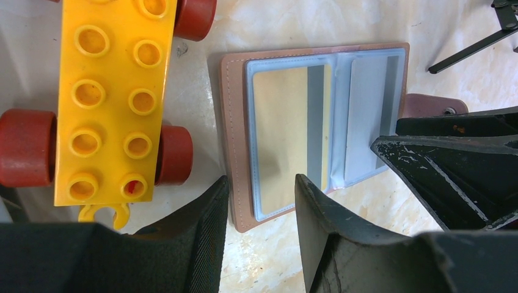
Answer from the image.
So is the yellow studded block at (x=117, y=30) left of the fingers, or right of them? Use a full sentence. With the gripper as reference, the yellow studded block at (x=117, y=30) sits to the left.
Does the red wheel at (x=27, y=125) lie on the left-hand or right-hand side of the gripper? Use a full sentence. In the photo, the red wheel at (x=27, y=125) is found to the left of the gripper.
